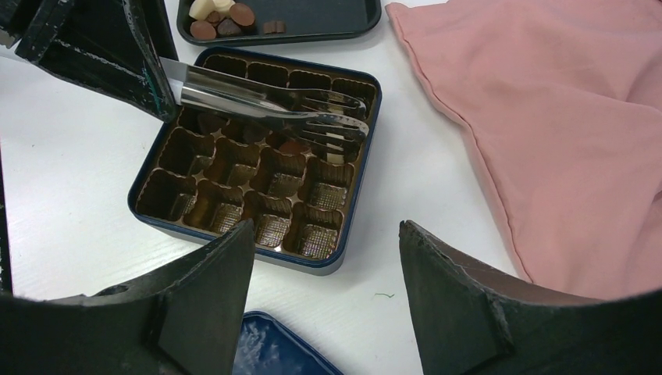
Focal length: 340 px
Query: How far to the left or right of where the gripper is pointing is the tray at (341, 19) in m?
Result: 0.016 m right.
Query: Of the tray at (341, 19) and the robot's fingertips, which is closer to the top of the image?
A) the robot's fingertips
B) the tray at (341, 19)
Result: B
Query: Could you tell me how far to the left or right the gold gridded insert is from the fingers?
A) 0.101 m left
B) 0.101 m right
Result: A
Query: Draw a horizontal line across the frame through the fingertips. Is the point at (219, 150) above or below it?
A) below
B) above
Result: B
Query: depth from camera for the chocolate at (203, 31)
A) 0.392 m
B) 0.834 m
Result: A
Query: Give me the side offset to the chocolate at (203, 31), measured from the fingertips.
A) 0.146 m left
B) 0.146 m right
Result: A
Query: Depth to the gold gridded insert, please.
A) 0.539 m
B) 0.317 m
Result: B
